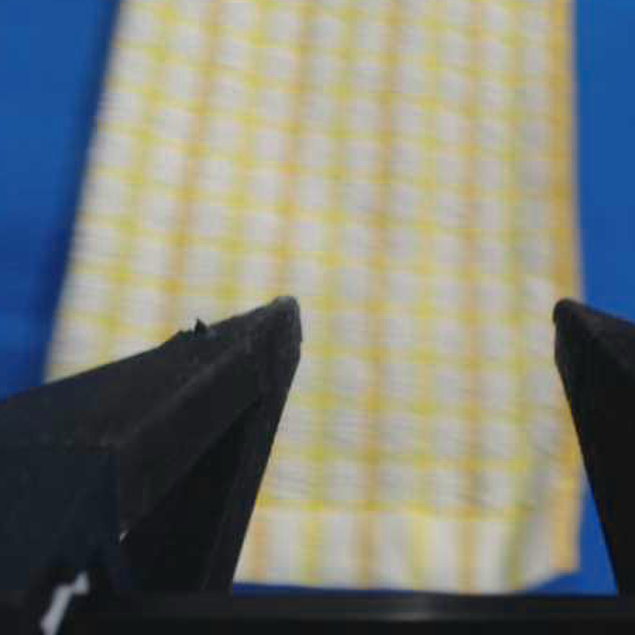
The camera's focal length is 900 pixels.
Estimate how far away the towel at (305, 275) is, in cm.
24.6
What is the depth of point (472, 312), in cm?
25.0
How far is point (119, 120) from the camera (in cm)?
24.5
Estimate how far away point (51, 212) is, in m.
0.236
